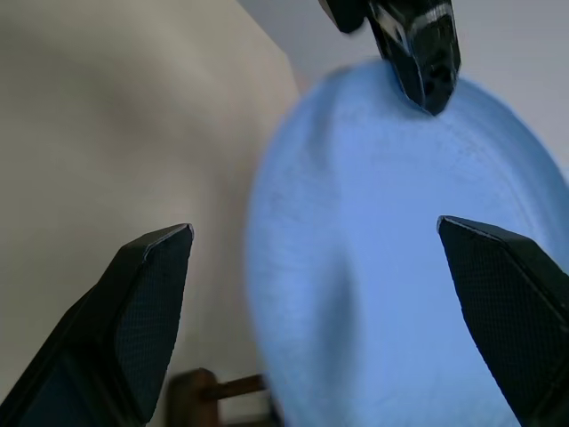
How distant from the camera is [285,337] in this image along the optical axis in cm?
12.7

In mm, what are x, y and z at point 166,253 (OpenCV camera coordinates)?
(-26, 10, 81)

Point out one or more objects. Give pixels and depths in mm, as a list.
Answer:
- wooden dish rack [203,390]: 196 mm

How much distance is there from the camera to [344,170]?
0.158m

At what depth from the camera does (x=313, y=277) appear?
0.133 m

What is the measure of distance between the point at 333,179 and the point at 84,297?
111 millimetres

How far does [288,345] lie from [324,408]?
1.00 inches

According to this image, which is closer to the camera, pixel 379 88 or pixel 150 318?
pixel 150 318

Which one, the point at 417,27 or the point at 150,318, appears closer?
the point at 150,318

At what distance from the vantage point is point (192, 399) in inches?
7.45

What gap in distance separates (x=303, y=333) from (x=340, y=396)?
2.8 centimetres

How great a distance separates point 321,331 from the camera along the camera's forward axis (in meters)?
0.128

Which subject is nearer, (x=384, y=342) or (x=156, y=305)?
(x=156, y=305)

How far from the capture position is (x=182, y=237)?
9.4 cm

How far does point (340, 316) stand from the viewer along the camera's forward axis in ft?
0.432

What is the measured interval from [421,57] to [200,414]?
0.701ft

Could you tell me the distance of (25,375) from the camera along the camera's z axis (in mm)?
54

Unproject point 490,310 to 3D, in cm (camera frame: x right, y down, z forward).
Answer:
(4.8, 2.2, 7.9)
